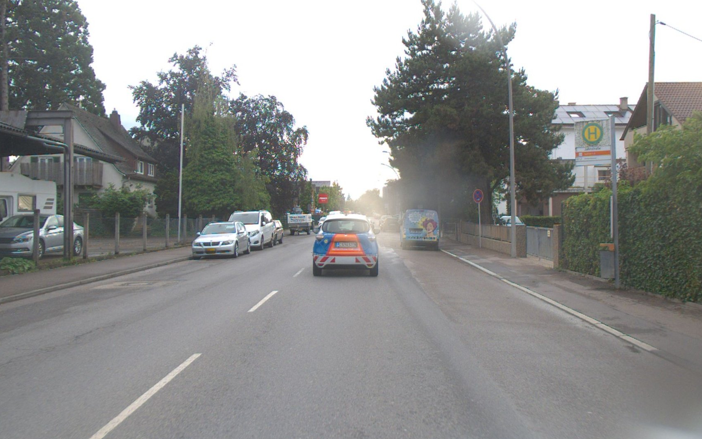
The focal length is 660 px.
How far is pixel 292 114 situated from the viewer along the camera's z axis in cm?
6730

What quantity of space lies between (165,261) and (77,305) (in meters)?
10.8

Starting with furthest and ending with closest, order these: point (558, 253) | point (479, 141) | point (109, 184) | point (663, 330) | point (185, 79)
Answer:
point (185, 79), point (109, 184), point (479, 141), point (558, 253), point (663, 330)

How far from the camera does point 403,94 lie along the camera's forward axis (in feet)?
119

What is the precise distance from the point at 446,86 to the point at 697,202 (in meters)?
23.7

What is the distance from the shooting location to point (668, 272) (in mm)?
11884

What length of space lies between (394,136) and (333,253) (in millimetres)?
21754

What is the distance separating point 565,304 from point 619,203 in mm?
3426

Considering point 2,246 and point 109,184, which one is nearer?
point 2,246

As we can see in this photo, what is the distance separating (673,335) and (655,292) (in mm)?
4293

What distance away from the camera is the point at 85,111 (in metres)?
61.7

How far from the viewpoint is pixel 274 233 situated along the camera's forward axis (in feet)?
119

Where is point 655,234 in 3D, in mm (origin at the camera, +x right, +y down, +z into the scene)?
(5743, 274, 12407)

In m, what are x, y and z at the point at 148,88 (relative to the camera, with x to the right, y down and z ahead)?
(-18.38, -11.30, 60.40)

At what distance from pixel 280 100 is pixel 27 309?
2169 inches

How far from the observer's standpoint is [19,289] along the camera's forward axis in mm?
14578

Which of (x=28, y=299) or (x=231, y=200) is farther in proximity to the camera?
(x=231, y=200)

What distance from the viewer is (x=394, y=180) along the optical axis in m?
71.9

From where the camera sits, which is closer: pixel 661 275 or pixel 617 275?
pixel 661 275

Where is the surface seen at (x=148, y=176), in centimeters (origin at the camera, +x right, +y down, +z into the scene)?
(-1697, -339, 5582)

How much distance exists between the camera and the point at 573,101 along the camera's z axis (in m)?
70.7

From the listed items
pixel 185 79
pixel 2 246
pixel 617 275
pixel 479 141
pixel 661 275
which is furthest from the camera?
pixel 185 79

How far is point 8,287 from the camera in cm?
1451
